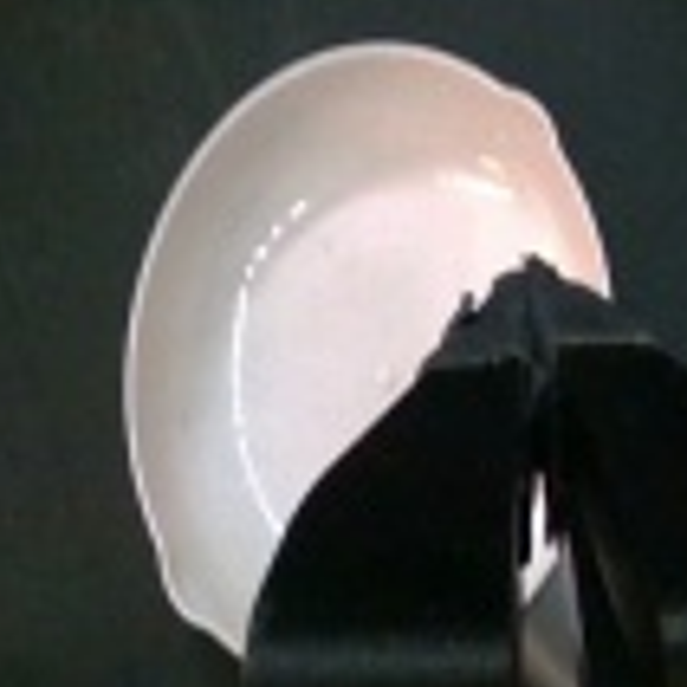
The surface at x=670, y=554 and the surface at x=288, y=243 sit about 207 mm from each other.
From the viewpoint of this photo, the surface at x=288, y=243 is 278 mm away.
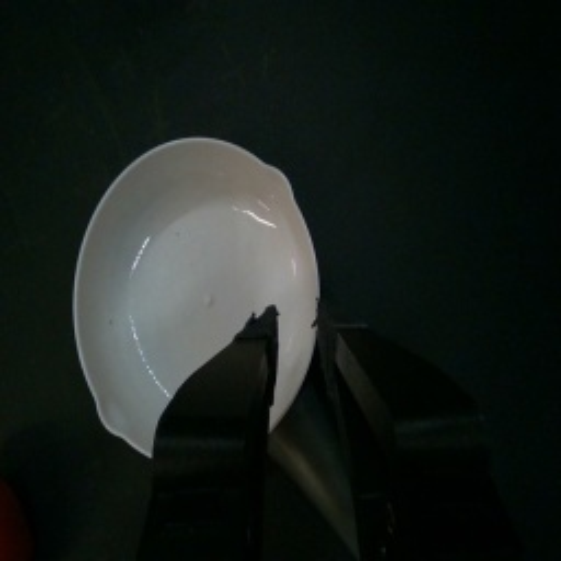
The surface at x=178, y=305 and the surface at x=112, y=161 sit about 85 mm from each other.
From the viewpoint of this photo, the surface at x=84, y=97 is 214 mm away.
